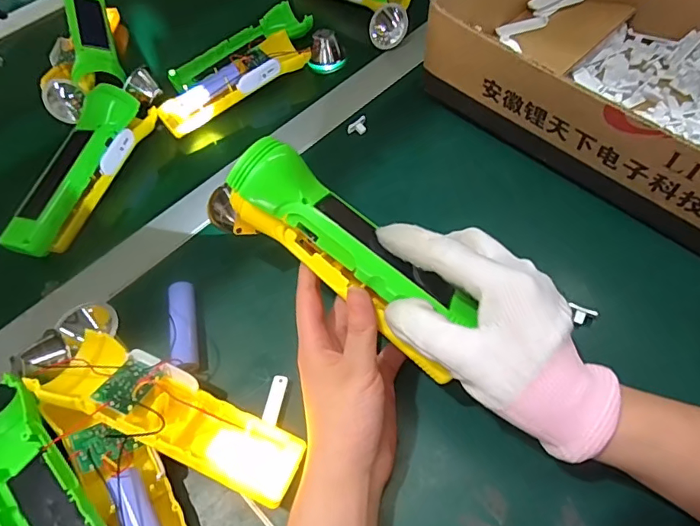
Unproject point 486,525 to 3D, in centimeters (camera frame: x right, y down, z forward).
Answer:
(7.8, 14.9, 26.6)

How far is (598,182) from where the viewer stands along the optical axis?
1.209 ft

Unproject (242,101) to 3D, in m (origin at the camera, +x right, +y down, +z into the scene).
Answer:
(-0.109, -0.163, 0.481)

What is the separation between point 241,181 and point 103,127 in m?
0.237

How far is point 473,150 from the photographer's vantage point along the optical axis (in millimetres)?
412

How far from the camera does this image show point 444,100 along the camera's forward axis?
44.4 cm

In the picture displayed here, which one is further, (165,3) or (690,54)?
(165,3)

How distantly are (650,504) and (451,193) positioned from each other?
0.247 m

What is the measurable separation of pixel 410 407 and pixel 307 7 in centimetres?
53.4

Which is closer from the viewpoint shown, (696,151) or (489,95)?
(696,151)

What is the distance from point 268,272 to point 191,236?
0.081 m

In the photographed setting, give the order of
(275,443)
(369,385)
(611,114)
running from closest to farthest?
(369,385)
(275,443)
(611,114)

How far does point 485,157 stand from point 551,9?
209mm

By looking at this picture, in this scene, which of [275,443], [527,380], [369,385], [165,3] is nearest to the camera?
[527,380]

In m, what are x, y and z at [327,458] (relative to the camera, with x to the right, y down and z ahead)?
(-0.012, 0.102, 0.245)

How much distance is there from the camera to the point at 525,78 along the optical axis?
1.161 ft

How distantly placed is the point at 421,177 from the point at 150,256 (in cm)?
23.6

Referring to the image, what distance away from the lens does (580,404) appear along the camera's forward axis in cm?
22.3

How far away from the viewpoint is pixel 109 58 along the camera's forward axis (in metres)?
0.518

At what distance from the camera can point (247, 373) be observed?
327 millimetres

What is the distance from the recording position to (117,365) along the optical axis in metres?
0.300

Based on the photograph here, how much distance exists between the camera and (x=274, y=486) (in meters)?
0.265

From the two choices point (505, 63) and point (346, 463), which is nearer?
point (346, 463)
